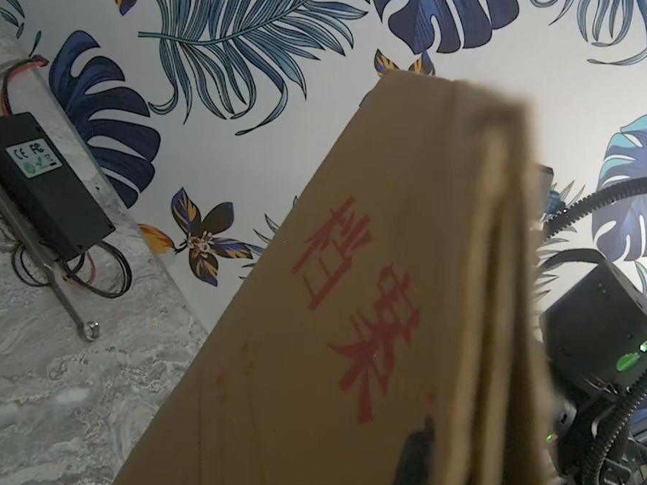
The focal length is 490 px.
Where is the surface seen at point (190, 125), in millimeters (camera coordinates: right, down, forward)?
(-170, -152, 711)

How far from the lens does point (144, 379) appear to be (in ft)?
1.965

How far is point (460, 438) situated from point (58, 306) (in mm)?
530

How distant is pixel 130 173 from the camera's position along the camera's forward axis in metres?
0.750

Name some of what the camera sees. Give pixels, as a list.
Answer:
- file bag [301,392]

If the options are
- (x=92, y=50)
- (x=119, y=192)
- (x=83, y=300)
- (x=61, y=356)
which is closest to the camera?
(x=61, y=356)

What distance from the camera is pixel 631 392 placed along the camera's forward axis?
27.9 cm

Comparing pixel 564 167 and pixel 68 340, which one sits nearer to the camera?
pixel 68 340

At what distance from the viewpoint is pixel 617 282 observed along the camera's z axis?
0.277 metres

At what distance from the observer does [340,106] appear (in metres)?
0.661

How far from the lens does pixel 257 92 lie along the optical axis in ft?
2.226

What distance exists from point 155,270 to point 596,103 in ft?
2.014

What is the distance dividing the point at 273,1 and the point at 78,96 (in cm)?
28.7

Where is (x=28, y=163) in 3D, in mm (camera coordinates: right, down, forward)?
(-270, -75, 544)

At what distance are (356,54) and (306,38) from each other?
6.7cm

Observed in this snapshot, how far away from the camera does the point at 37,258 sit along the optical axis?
1.763 feet

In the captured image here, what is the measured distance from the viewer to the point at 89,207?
58.9cm

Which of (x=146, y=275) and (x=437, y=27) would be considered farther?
(x=146, y=275)
